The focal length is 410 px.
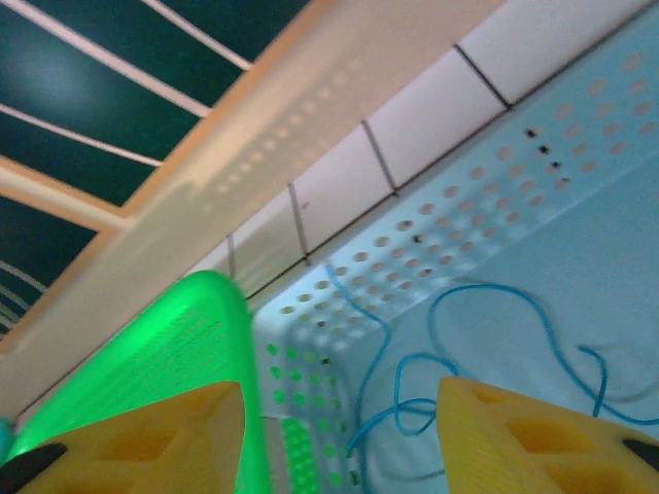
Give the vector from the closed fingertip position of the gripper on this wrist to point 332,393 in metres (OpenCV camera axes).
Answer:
(0.000, 0.059, 0.173)

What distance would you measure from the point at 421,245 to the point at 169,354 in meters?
0.231

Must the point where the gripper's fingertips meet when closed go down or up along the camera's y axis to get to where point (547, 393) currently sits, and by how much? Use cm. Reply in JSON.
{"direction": "down", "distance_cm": 3.7}

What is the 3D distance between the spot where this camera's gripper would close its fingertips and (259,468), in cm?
12.0

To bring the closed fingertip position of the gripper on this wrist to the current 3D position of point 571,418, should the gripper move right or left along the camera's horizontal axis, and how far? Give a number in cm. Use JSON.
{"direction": "right", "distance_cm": 4.0}

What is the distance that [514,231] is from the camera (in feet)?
0.763

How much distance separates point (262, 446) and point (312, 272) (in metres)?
0.092

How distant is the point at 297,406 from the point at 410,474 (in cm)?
7.6

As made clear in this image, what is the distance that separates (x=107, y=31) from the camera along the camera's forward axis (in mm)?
283

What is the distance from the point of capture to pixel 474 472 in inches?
2.78

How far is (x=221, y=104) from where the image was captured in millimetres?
343

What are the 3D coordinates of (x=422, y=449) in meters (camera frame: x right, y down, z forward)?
(0.053, 0.113, 0.231)

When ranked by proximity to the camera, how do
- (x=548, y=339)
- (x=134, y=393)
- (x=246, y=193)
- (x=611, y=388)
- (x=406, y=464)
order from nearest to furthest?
(x=611, y=388), (x=548, y=339), (x=406, y=464), (x=134, y=393), (x=246, y=193)

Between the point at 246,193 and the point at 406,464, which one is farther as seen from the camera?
the point at 246,193

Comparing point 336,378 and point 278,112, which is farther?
point 278,112

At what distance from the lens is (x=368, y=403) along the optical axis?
265 millimetres

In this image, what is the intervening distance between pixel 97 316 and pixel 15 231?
0.174 meters

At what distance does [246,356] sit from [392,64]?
267mm

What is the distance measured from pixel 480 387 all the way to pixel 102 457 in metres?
0.070

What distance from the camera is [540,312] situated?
217 mm

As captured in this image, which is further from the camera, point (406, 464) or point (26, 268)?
point (26, 268)

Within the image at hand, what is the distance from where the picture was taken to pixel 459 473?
3.11 inches

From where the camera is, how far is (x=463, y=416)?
0.076 m

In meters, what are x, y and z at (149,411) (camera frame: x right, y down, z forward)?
(-0.033, 0.030, 0.075)

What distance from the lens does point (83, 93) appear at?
313mm

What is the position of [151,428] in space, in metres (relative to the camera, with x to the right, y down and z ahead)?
(-0.031, 0.031, 0.071)

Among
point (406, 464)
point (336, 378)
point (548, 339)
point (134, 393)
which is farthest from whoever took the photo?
point (134, 393)
